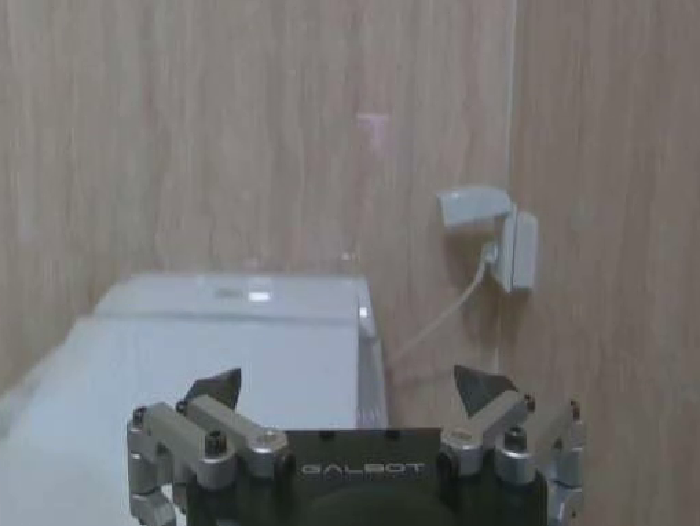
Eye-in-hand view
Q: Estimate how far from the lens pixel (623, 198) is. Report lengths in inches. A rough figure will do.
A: 20
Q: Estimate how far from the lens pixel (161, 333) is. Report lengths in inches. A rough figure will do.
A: 22
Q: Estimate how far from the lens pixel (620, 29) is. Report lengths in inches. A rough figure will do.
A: 21
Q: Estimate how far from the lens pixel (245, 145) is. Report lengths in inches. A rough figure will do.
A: 34
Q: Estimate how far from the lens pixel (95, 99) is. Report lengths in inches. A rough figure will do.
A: 34
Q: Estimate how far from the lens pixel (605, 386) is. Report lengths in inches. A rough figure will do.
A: 21
